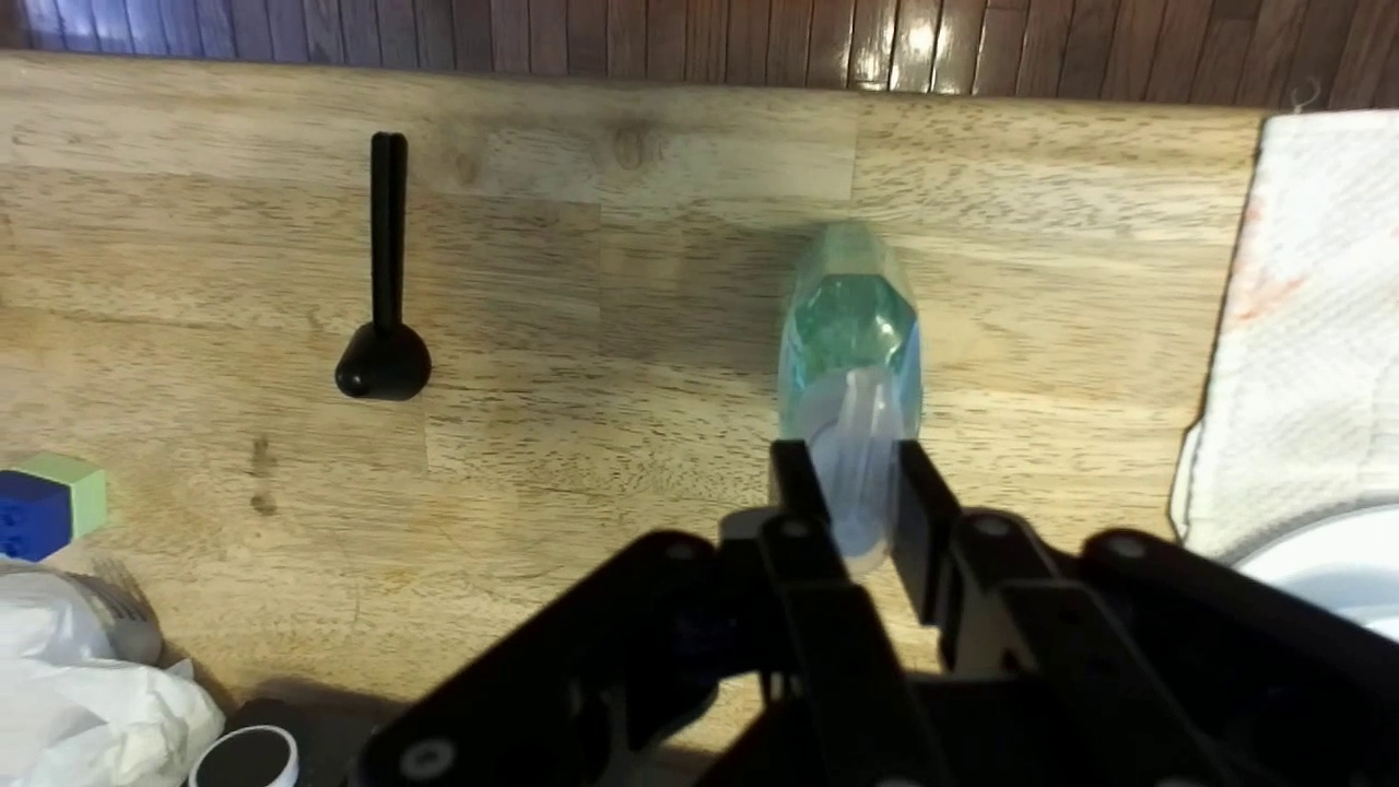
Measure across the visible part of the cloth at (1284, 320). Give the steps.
Physical size ≈ 15.9 cm
Opposite edges: (1284, 116), (1284, 524)
Size in pixels = 524 − 116 = 408 px
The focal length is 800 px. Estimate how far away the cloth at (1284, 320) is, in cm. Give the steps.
Depth = focal length × physical size ÷ size in pixels = 800 × 15.9 ÷ 408 = 31.2 cm
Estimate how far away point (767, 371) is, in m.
0.334
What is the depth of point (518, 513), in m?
0.375
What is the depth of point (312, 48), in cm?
121.9
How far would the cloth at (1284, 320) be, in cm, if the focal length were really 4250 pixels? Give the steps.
Depth = focal length × physical size ÷ size in pixels = 4250 × 15.9 ÷ 408 = 165.6 cm
